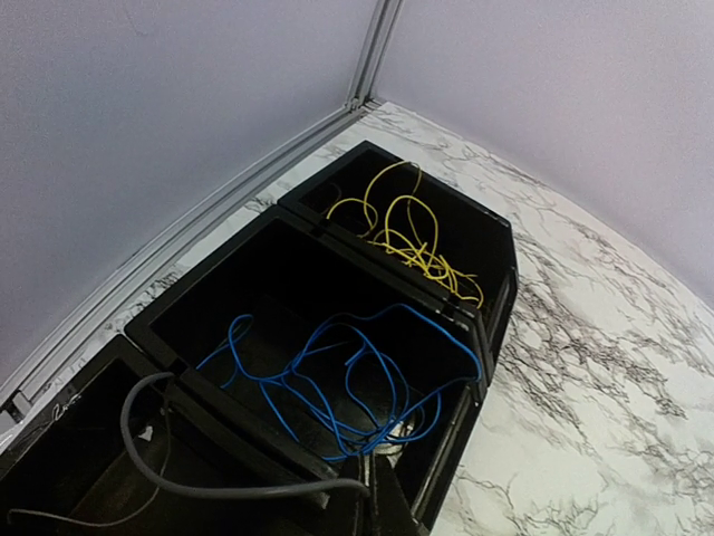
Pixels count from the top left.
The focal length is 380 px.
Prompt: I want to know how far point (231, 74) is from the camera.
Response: 12.3 inches

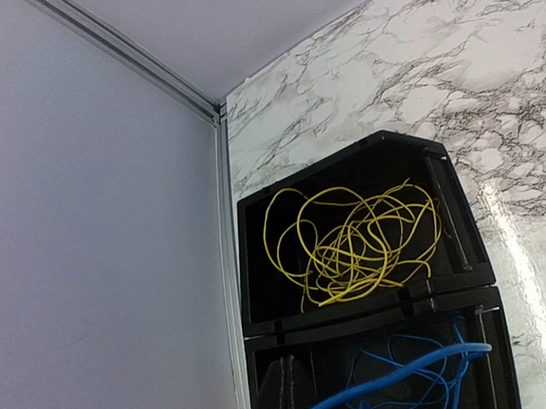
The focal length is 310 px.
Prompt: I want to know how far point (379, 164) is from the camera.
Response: 9.0 inches

